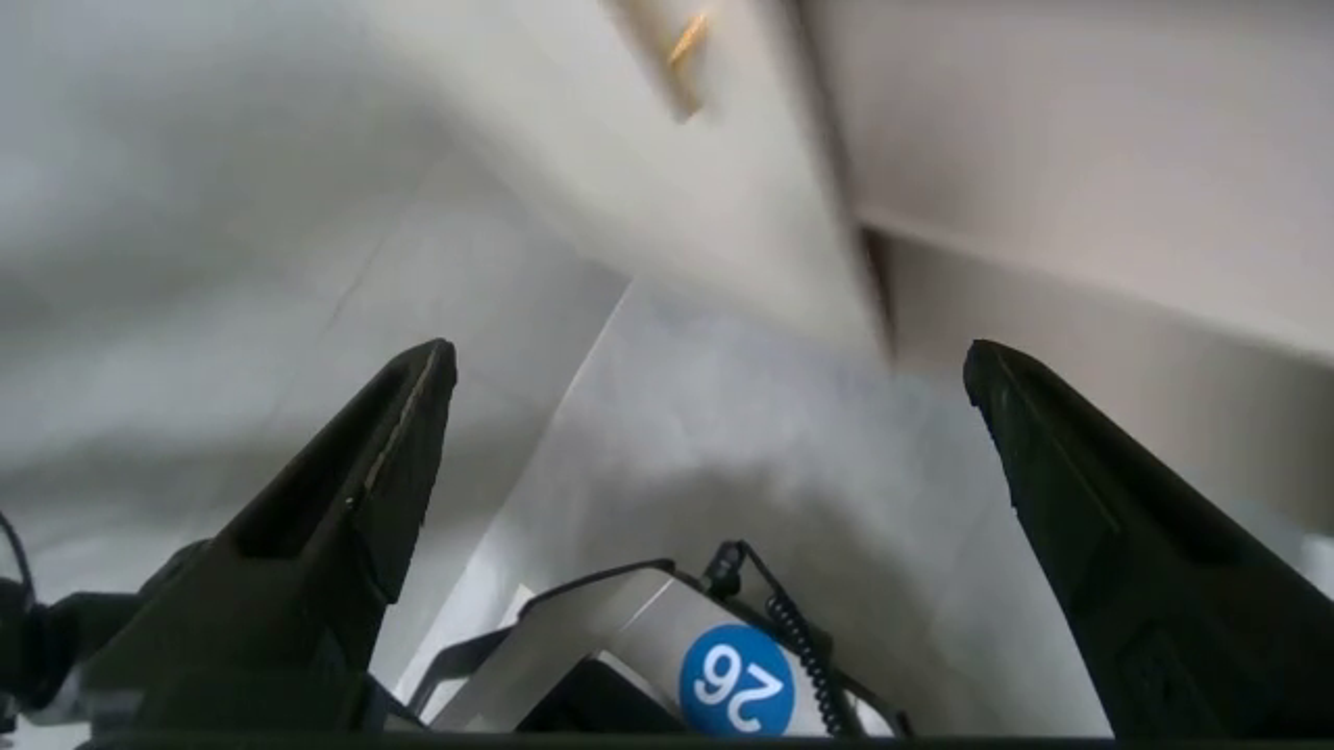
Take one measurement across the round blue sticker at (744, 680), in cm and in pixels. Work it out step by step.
True size ≈ 9.3 cm
Opposite edges: (680, 680), (791, 680)
Apparent size = 791 - 680 = 111 px
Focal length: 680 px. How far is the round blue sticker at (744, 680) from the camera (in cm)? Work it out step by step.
Distance from the camera = focal length * true size / apparent size = 680 * 9.3 / 111 = 57.0 cm
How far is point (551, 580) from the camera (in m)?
0.92
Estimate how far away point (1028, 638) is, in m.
0.68
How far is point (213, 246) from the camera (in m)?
0.57
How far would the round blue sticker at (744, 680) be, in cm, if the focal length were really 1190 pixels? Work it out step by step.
Distance from the camera = focal length * true size / apparent size = 1190 * 9.3 / 111 = 99.7 cm
